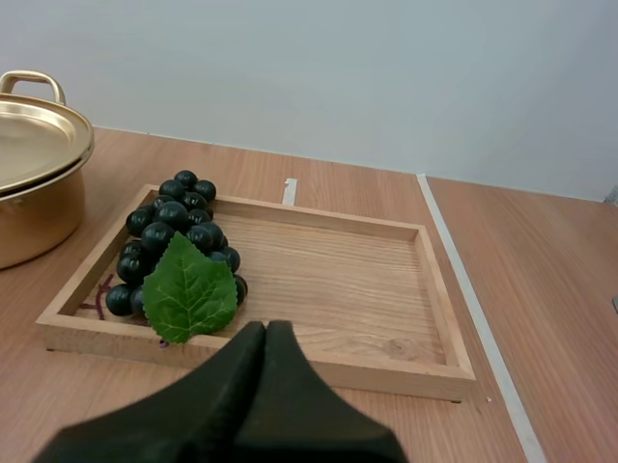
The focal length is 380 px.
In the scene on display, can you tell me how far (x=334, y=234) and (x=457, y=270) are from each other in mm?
118

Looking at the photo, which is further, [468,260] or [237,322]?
[468,260]

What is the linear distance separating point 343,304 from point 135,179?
10.09 inches

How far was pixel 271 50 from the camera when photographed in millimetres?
406

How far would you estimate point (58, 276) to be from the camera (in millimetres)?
272

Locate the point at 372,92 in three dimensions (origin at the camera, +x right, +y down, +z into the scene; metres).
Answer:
(0.070, -0.165, 0.429)

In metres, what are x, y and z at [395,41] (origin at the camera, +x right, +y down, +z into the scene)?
(0.089, -0.206, 0.396)

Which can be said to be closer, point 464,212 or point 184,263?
point 184,263

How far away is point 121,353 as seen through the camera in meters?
0.226

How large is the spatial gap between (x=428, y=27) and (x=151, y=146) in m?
0.339

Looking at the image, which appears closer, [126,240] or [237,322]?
[237,322]

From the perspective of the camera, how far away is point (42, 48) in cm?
41.3

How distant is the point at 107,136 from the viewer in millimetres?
451

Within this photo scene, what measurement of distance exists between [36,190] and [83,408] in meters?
0.139

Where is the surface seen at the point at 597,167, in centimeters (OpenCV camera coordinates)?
(36.7, -8.7, 47.6)

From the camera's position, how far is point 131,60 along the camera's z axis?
41.8 centimetres

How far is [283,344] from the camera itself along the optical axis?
101 mm

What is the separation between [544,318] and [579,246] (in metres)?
0.150

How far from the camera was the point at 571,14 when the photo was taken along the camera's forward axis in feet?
1.227

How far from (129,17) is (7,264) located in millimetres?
282

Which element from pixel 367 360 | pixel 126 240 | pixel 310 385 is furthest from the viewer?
pixel 126 240

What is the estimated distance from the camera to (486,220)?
424 millimetres

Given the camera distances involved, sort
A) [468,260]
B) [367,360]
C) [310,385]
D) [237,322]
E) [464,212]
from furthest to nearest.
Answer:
[464,212], [468,260], [237,322], [367,360], [310,385]
